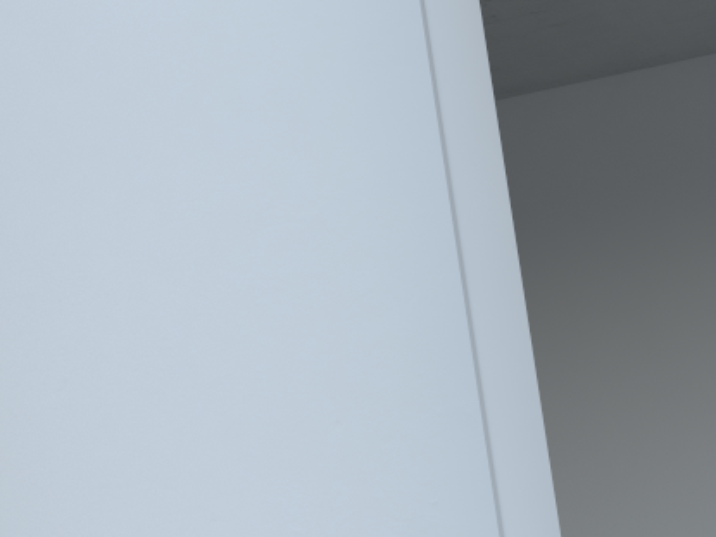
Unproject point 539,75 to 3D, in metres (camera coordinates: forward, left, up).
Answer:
(8.01, -0.95, 1.01)

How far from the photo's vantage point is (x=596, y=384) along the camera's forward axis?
8.10 meters

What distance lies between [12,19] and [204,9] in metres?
0.40

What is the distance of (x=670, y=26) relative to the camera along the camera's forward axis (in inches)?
291

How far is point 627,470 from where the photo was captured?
26.2 feet

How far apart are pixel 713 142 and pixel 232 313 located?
5629 mm

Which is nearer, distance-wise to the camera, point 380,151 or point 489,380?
point 489,380

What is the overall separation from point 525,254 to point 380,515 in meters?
5.72

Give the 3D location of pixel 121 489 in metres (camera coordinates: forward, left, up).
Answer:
(2.86, 0.43, -0.41)

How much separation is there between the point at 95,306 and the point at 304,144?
50cm

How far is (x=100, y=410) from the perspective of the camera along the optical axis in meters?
2.89

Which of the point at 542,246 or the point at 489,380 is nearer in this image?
the point at 489,380

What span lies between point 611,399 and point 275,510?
553 centimetres

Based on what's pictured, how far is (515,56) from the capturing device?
758 cm

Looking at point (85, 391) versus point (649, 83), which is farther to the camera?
point (649, 83)

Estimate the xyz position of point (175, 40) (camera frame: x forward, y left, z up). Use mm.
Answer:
(2894, 333, 419)

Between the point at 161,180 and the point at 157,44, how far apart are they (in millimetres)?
254

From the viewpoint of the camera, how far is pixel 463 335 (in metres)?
2.65

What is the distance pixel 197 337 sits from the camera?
283 centimetres

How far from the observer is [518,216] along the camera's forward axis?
8.33m

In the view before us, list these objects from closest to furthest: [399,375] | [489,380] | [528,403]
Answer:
[489,380] < [528,403] < [399,375]

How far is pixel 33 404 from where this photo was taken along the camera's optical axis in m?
2.94

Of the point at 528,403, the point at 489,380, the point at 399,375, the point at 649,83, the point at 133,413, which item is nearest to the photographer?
the point at 489,380
